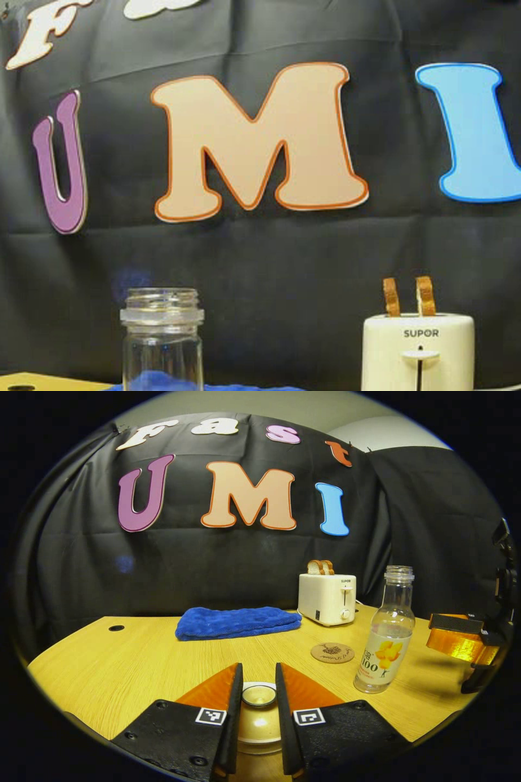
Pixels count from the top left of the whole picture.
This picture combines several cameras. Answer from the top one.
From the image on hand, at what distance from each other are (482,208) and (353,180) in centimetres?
21.3

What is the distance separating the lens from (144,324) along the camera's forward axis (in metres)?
0.165

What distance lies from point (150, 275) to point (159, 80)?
0.471 m

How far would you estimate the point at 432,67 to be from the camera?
670 mm

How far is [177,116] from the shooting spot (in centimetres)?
80.3

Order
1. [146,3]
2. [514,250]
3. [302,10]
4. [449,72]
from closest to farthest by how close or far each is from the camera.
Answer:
1. [514,250]
2. [449,72]
3. [302,10]
4. [146,3]

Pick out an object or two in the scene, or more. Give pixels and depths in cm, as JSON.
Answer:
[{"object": "white toaster", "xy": [418, 380], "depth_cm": 34.5}]

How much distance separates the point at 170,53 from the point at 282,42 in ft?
0.824

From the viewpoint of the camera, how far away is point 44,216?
34.12 inches

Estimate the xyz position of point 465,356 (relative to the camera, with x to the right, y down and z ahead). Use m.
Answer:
(0.205, 0.164, 0.341)

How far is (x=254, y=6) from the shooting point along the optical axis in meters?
0.830

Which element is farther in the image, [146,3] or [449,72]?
[146,3]

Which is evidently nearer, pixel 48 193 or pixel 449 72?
pixel 449 72

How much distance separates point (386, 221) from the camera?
63.2cm

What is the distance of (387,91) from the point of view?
26.92 inches

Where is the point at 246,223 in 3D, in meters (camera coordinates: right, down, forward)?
(-0.025, 0.055, 0.704)

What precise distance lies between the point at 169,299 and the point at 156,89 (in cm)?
76.3

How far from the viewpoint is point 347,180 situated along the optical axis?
0.667 m
